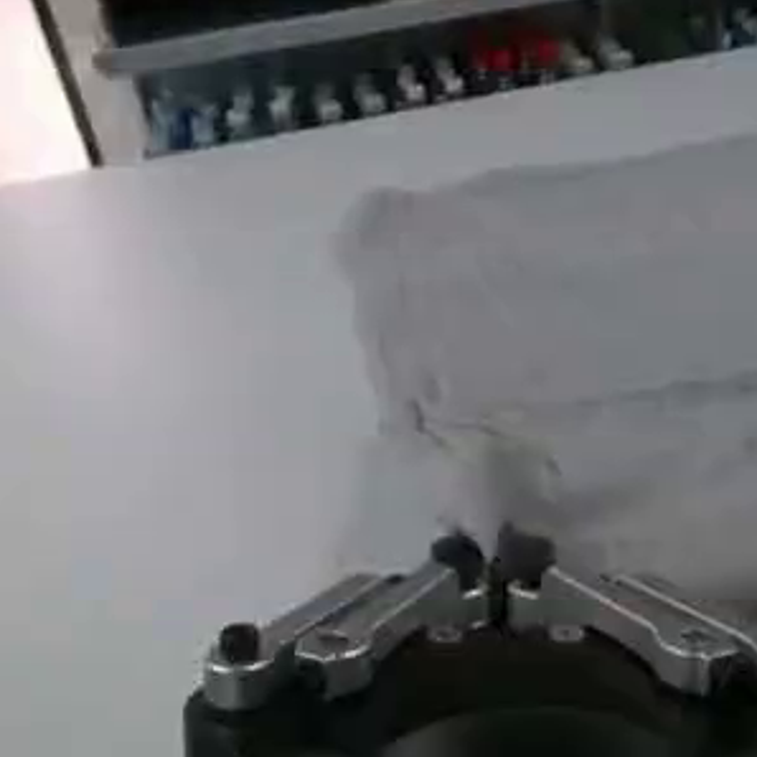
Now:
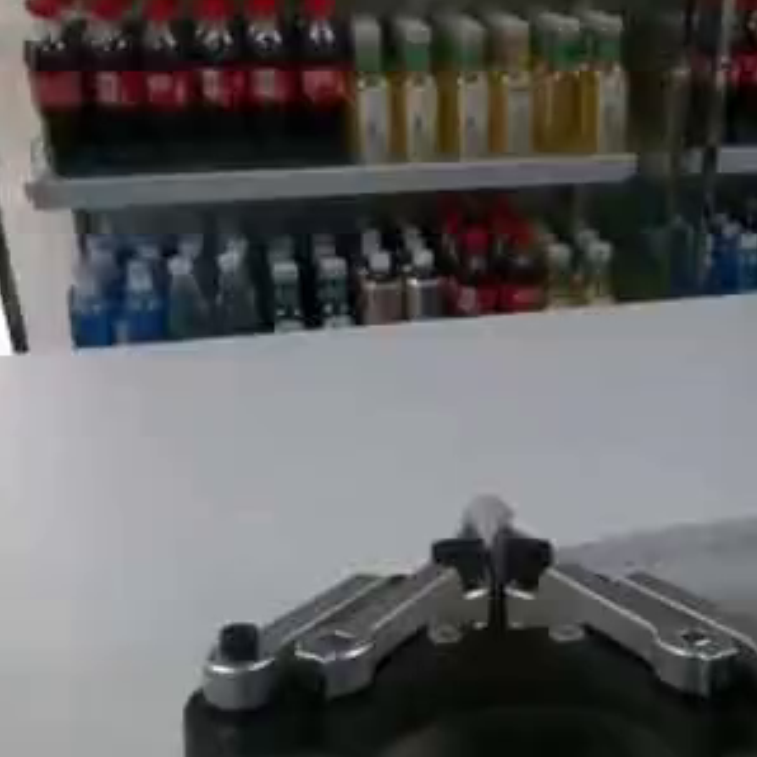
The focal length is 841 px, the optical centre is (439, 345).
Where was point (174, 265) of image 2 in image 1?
[231, 117]
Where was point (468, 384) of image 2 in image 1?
[463, 143]
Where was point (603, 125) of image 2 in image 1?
out of view
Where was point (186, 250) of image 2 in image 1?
[240, 102]
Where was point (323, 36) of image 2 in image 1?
out of view
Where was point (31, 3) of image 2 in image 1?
out of view
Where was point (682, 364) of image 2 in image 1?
[631, 113]
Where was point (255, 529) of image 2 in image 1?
[312, 238]
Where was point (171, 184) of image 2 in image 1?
[219, 40]
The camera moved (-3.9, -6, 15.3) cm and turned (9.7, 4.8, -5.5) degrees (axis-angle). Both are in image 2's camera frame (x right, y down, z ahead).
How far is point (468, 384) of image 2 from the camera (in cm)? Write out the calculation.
In image 1: (463, 143)
Lens distortion: small
Without the rotation = (463, 143) rotated by (-9.7, -4.8, 5.5) degrees = (405, 289)
Shift in y = 289 - 384 = -95 px
Pixels from centre = 289 - 345 = -56 px
Depth = (focal length * move down - pixels from centre * move ahead) / shift = (841 * (-6) - (-56) * 15.3) / (-95) = (-5046 - (-856.8)) / (-95) = -4189.2 / (-95) = 44.1 cm
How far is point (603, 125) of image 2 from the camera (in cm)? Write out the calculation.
In image 1: out of view, so can't triangulate
Depth: about 127.6 cm
